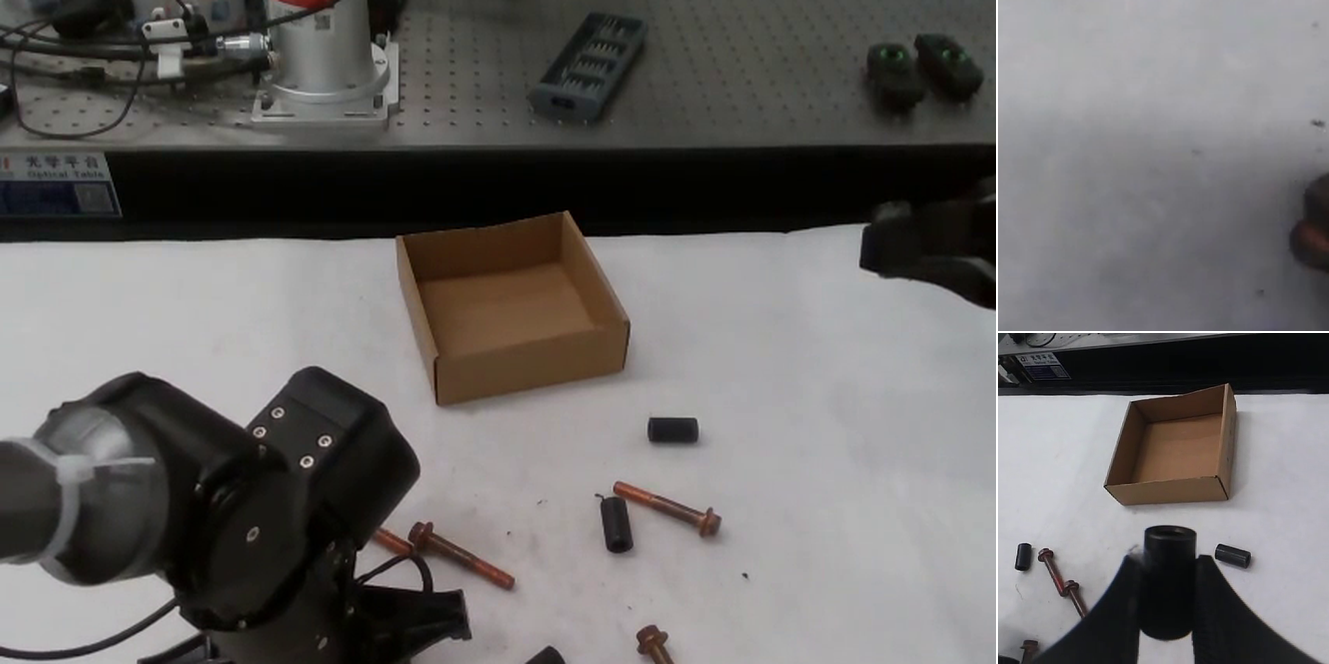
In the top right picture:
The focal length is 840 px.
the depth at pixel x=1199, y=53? 104 millimeters.
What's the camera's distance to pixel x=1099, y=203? 106 millimeters.
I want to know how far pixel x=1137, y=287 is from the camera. 109 millimeters.
